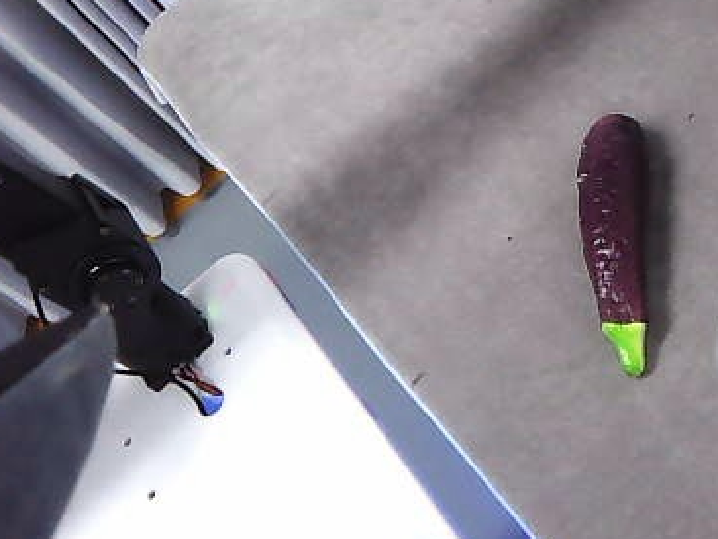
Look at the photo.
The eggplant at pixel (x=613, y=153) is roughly 1.4 in across.
